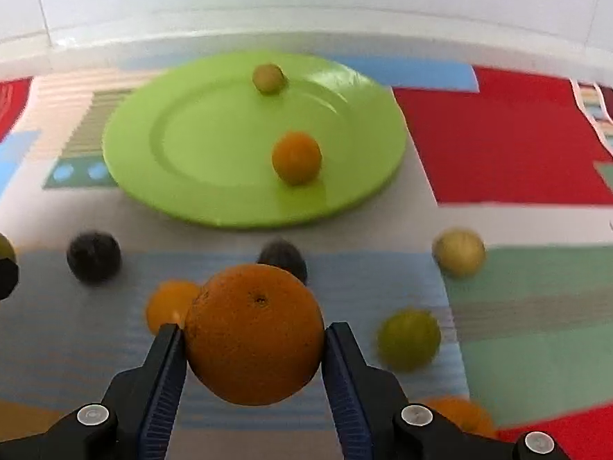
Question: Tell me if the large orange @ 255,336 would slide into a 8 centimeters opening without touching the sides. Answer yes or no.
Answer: Yes

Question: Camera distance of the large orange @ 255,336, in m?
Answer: Roughly 0.105 meters from the viewpoint.

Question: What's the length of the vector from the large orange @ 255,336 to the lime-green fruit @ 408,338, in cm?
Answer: 9.5 centimeters or so.

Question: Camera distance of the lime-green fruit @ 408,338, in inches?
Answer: Around 6.7 inches.

